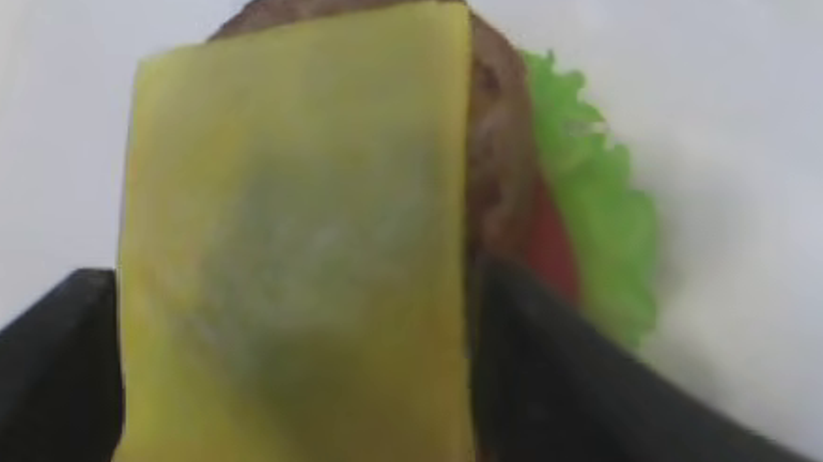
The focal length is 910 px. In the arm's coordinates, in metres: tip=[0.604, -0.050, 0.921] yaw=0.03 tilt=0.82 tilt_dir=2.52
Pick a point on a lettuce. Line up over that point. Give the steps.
Lettuce: pixel (615, 216)
Spot straight below the gripper: (433, 319)
Gap right in the picture ≈ 0.022 m
Gap up in the picture ≈ 0.017 m
Picture right, in the arm's axes = (cos(yaw), sin(yaw)) = (cos(0.03), sin(0.03)) = (1.000, 0.030)
Picture up, in the arm's axes = (-sin(yaw), cos(yaw)) = (-0.030, 1.000)
Move = gap right × picture right + gap up × picture up = 0.022 × (1.000, 0.030) + 0.017 × (-0.030, 1.000) = (0.021, 0.018) m
Target = tip + move = (0.604, -0.050) + (0.021, 0.018) = (0.625, -0.032) m
Length of the move = √(0.021² + 0.018²) = 0.028 m
Lined up to begin with (within 0.02 m)? 0.028 ≥ 0.02, so no
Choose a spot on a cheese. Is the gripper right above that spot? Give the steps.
Cheese: pixel (295, 273)
Spot straight below the gripper: (433, 319)
Gap right in the picture ≈ -0.027 m
Gap up in the picture ≈ 0.007 m
Picture right, in the arm's axes = (cos(yaw), sin(yaw)) = (cos(0.03), sin(0.03)) = (1.000, 0.030)
Picture up, in the arm's axes = (-sin(yaw), cos(yaw)) = (-0.030, 1.000)
Move = gap right × picture right + gap up × picture up = -0.027 × (1.000, 0.030) + 0.007 × (-0.030, 1.000) = (-0.027, 0.006) m
Target = tip + move = (0.604, -0.050) + (-0.027, 0.006) = (0.577, -0.044) m
Length of the move = √((-0.027)² + 0.006²) = 0.028 m
Lined up (within 0.02 m)? 0.028 ≥ 0.02, so no
